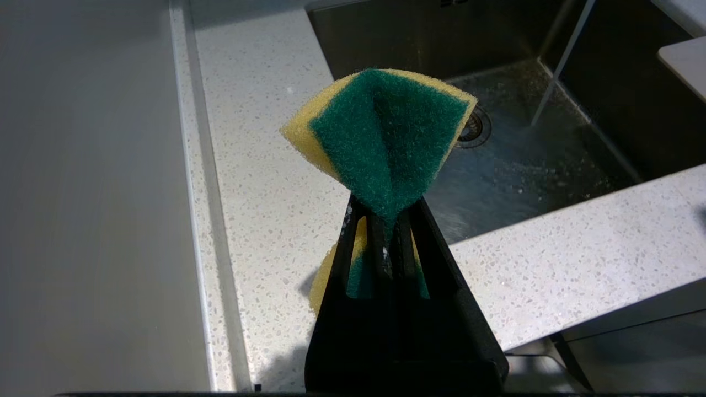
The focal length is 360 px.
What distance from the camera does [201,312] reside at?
261mm

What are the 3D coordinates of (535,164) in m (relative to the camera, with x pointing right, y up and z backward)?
(0.331, 0.072, -0.653)

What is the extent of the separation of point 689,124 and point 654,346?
46.3 cm

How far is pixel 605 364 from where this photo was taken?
86.9cm

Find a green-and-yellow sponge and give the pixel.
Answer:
(385,132)

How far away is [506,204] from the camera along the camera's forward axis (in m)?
0.618

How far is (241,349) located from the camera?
0.284 meters

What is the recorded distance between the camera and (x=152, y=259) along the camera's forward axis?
0.699 feet

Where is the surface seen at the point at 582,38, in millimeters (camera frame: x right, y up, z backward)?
(420, 303, -653)

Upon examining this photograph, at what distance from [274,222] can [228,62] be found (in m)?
0.234

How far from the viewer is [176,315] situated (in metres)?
0.222

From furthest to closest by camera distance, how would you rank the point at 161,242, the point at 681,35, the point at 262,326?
1. the point at 681,35
2. the point at 262,326
3. the point at 161,242

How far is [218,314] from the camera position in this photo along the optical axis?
0.266 m

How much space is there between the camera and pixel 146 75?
0.292 meters

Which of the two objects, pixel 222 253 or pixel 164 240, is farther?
pixel 222 253

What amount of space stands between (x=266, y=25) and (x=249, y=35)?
0.099 ft

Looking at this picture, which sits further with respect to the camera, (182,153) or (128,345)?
(182,153)

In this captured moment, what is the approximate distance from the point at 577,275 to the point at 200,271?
32.3 cm
